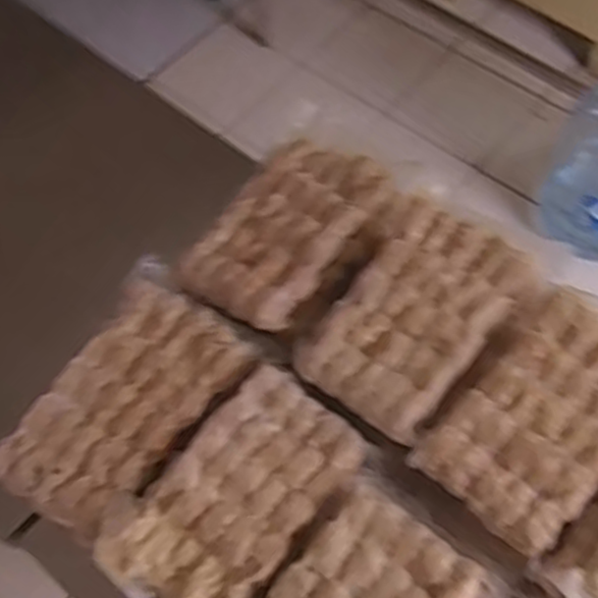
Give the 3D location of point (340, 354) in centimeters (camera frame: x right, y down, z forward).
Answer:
(3.6, 4.8, 63.8)

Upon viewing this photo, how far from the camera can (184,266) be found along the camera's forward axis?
2.279ft

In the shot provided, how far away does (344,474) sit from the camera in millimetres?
603

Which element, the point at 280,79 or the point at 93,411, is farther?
the point at 280,79

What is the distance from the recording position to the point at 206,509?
0.582 m

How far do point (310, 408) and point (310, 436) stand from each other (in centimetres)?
2.6

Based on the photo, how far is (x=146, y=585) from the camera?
0.562 meters

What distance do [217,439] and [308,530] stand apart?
103 mm

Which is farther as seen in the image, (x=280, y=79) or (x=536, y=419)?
(x=280, y=79)

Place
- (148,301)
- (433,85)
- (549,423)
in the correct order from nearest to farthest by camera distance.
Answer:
1. (549,423)
2. (148,301)
3. (433,85)

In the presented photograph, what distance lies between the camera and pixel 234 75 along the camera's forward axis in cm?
223.6

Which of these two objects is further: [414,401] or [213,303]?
[213,303]

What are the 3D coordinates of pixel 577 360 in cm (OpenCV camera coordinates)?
(23.7, 5.3, 63.3)

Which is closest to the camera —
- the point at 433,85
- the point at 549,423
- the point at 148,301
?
the point at 549,423

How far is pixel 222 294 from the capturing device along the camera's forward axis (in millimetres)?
679

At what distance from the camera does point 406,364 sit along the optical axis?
630 mm

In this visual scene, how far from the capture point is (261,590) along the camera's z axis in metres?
0.564

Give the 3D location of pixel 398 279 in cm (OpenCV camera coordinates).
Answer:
(8.9, -1.6, 66.8)

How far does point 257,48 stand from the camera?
7.310 feet

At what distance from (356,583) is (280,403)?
0.524 ft

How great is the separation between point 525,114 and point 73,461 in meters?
1.709

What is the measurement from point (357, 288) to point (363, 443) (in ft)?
0.450

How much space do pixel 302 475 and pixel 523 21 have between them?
76.64 inches
